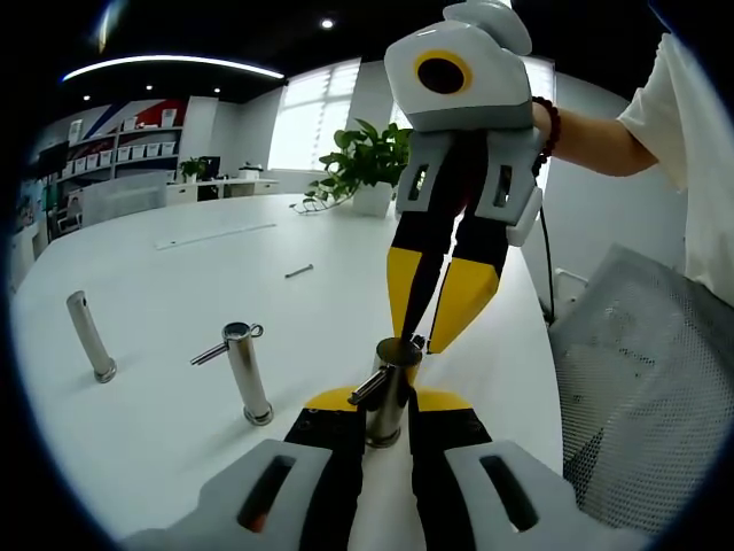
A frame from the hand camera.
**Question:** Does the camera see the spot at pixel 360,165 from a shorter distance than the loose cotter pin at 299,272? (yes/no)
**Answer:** No

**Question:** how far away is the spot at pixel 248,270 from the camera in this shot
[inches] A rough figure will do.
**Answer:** 11 in

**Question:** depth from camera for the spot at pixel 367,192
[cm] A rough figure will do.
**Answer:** 78 cm

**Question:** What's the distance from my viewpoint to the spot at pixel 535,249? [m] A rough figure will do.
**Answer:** 2.02 m

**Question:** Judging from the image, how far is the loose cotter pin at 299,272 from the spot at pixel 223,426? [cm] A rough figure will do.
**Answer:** 23 cm

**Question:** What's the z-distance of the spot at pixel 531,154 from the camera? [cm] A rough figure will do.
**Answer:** 9 cm

